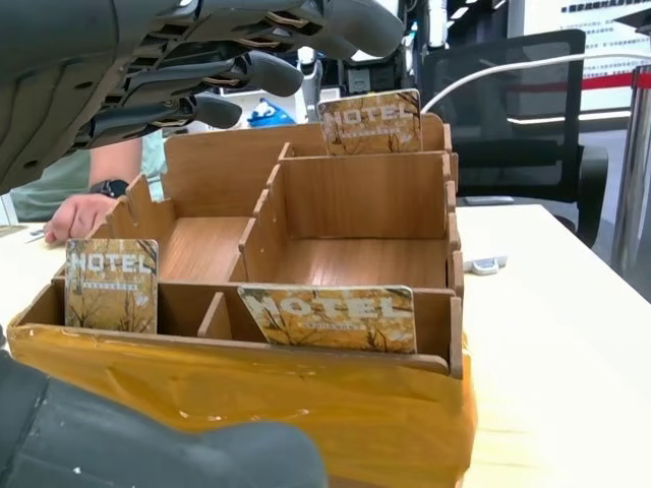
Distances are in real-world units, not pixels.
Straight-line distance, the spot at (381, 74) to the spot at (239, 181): 74.9 inches.
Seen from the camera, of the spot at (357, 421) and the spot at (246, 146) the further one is the spot at (246, 146).
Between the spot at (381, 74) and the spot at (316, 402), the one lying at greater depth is the spot at (381, 74).
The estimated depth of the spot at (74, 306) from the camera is 8.0 inches.
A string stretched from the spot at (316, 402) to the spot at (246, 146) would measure 7.2 inches.
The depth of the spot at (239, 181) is 11.6 inches.
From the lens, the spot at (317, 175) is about 10.0 inches away.
